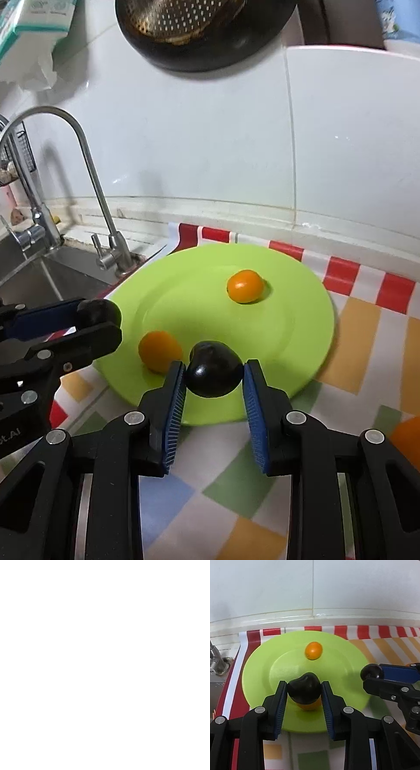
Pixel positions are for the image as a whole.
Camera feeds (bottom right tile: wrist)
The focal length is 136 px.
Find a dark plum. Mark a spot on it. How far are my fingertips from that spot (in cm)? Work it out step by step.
Where the fingertips would meet: at (303, 685), depth ≈ 13.1 cm
Dark plum: at (304, 688), depth ≈ 11.2 cm
Ahead = object depth - fingertip depth = 11.2 - 13.1 = -1.9 cm
Right of the fingertips ≈ 0.1 cm
Down from the fingertips ≈ -0.3 cm
Total distance = √(ahead² + right² + down²) = √((-1.9)² + 0.1² + (-0.3)²) = 1.9 cm
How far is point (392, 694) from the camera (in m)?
0.098
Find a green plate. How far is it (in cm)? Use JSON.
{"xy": [340, 650], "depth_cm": 26.3}
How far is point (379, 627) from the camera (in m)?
0.336
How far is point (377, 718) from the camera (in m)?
0.163
